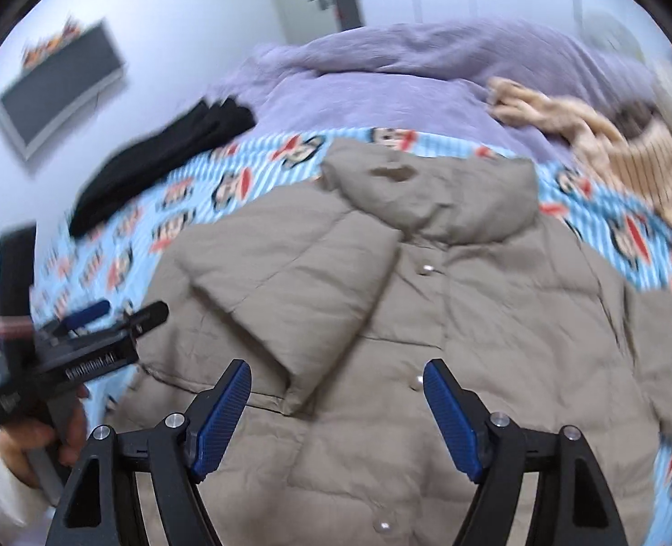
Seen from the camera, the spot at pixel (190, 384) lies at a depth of 19.7 cm.
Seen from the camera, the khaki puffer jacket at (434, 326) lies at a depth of 21.1 cm.
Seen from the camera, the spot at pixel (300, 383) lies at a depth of 17.4 cm.
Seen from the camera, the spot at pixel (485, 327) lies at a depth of 20.3 cm.
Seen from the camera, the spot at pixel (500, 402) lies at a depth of 16.0 cm.
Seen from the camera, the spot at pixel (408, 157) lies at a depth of 28.7 cm.
